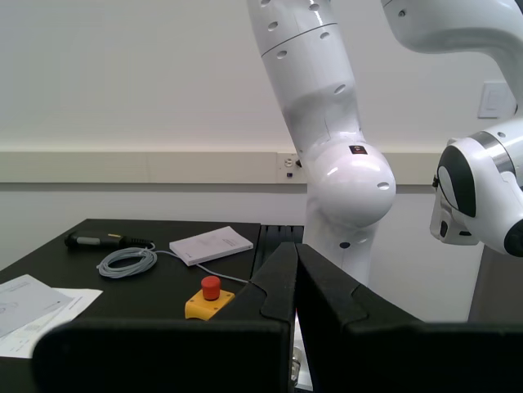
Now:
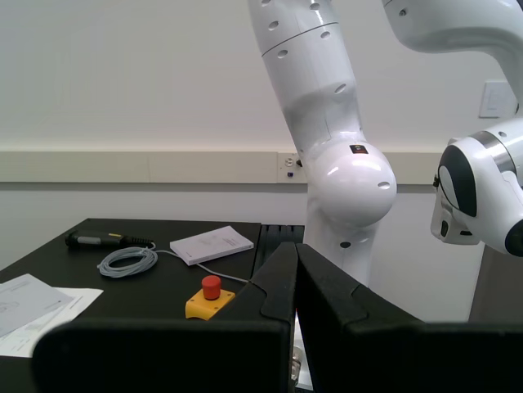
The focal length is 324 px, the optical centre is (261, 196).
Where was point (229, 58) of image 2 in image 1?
out of view
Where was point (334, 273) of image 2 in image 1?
on the gripper
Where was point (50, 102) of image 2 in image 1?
out of view
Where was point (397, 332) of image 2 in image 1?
on the gripper
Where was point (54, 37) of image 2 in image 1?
out of view
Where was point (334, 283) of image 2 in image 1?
on the gripper
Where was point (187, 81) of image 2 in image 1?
out of view
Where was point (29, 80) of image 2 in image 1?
out of view
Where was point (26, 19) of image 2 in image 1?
out of view
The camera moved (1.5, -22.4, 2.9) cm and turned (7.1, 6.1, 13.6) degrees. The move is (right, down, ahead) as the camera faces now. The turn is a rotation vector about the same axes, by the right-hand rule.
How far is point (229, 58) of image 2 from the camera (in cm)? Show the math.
In image 1: out of view, so can't triangulate
Depth ≈ 78.9 cm
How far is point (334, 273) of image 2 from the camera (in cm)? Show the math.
In image 1: it moves with the camera, so can't triangulate
Depth ≈ 8.1 cm
